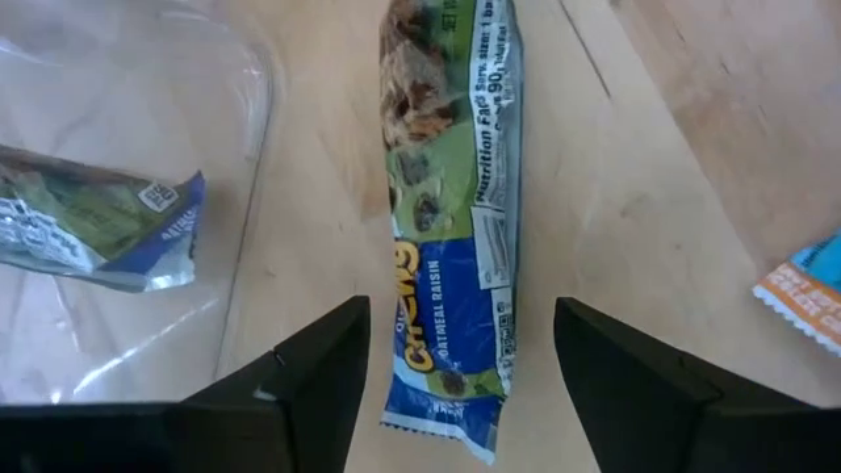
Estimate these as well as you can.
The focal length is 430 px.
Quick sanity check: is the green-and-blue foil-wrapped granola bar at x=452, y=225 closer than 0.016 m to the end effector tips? No
